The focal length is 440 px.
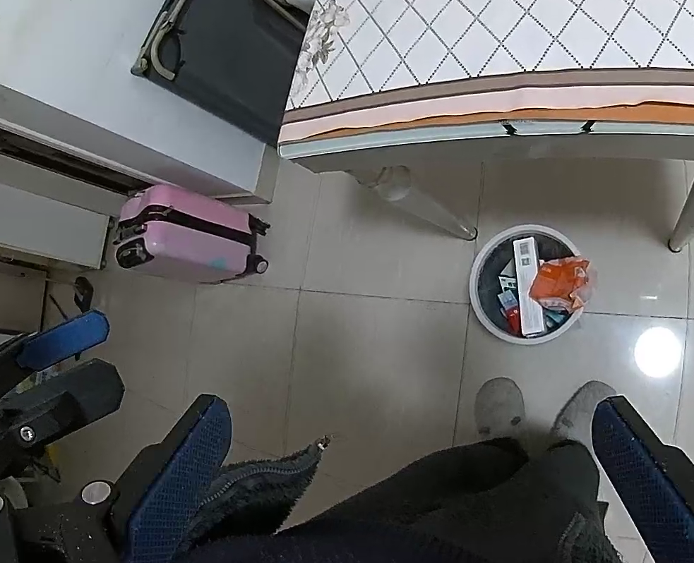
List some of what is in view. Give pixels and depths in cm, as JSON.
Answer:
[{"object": "slippers", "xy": [501, 401], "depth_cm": 107.0}, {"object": "worktop", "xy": [541, 6], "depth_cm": 43.9}]

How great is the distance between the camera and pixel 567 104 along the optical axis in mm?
409

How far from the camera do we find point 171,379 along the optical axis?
1.90m

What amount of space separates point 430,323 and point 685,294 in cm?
72.3

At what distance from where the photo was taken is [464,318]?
3.918ft

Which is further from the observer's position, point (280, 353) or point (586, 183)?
point (280, 353)

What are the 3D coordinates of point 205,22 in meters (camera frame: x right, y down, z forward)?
(-0.468, -0.792, 1.143)

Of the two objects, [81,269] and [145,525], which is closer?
[145,525]

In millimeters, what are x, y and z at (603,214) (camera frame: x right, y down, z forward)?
(676, -179, 1016)

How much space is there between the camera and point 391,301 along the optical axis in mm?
1329

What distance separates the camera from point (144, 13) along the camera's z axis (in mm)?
1086

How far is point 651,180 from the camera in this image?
3.111ft

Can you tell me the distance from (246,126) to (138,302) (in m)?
1.20

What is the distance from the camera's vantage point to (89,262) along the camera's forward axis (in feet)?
7.73

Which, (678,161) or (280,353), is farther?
(280,353)

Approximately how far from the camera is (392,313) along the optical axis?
4.338 ft

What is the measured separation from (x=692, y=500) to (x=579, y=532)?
0.29 meters

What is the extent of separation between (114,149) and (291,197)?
69.0 cm
